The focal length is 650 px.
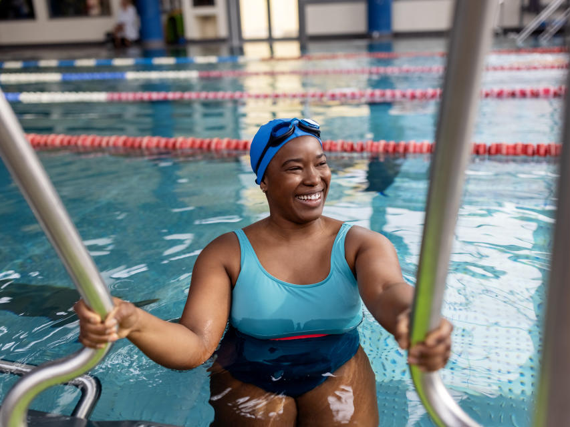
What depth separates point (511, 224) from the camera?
164 inches

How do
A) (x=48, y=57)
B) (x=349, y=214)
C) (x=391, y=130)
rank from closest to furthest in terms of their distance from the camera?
1. (x=349, y=214)
2. (x=391, y=130)
3. (x=48, y=57)

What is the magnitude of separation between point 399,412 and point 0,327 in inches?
76.5

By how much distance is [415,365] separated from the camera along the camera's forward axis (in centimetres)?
93

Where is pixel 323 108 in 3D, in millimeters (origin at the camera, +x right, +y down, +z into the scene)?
(517, -1404, 8681)

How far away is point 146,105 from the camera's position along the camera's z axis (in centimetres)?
973

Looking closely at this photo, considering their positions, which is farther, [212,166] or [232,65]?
[232,65]

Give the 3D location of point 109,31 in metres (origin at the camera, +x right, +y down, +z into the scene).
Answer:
(-6.04, -6.28, 22.55)

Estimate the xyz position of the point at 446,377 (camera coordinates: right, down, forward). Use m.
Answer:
(0.66, 0.67, 2.65)

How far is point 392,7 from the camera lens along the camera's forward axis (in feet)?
65.6

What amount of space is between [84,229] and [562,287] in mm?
4148

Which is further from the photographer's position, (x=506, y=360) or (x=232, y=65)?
(x=232, y=65)

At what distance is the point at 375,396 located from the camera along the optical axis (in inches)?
84.0

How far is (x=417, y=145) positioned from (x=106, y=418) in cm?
429

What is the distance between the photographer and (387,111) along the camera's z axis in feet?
27.1

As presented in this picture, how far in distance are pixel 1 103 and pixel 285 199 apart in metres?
1.33

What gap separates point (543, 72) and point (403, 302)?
10192 mm

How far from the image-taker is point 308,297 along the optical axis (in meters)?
2.20

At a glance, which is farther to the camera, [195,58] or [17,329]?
[195,58]

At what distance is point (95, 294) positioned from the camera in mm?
1048

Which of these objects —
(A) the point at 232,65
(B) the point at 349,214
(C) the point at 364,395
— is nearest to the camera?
(C) the point at 364,395

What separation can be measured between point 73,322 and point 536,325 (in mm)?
2170

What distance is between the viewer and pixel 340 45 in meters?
18.6
